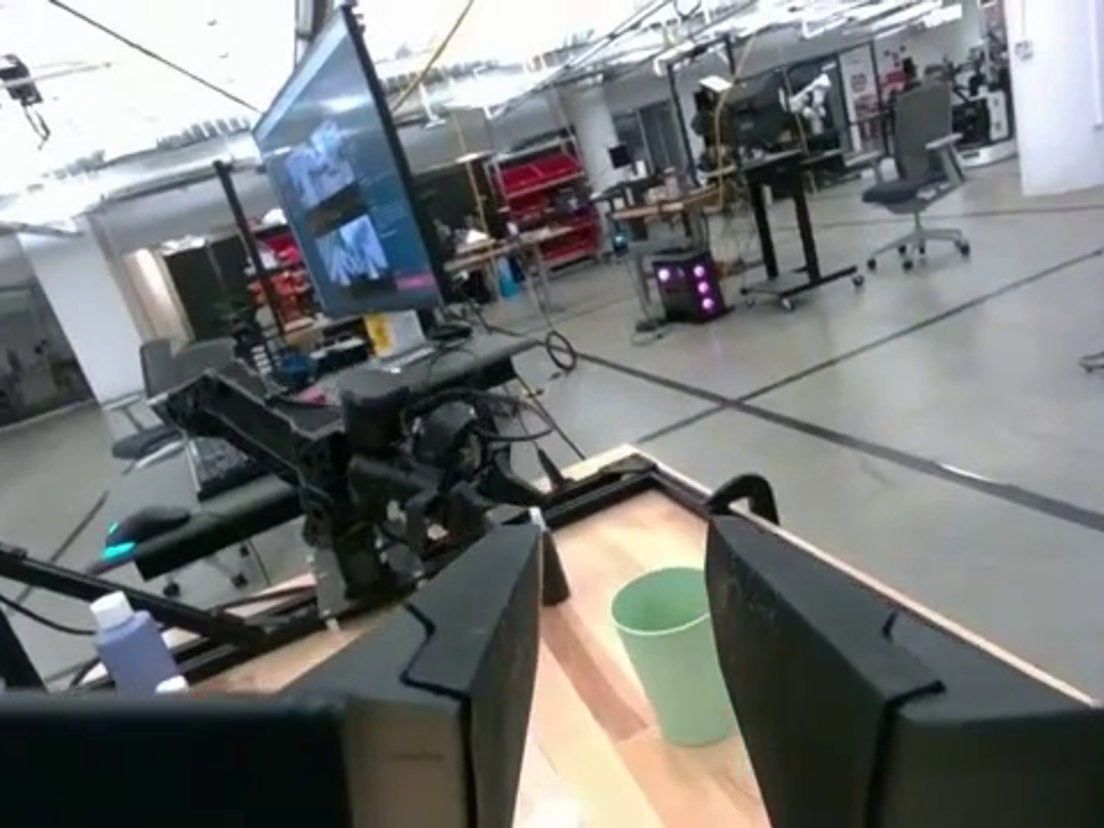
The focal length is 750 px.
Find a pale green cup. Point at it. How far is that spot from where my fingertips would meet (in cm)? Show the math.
Where the fingertips would meet: at (628, 546), depth ≈ 10.9 cm
Pale green cup: at (661, 606), depth ≈ 55.8 cm
Forward = object depth - fingertip depth = 55.8 - 10.9 = 44.9 cm
Right of the fingertips ≈ 6.8 cm
Down from the fingertips ≈ 12.1 cm
Straight-line distance = √(forward² + right² + down²) = √(44.9² + 6.8² + 12.1²) = 47.0 cm
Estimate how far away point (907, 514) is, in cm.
238.6
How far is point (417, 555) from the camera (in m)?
0.887
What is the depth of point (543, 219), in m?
5.830
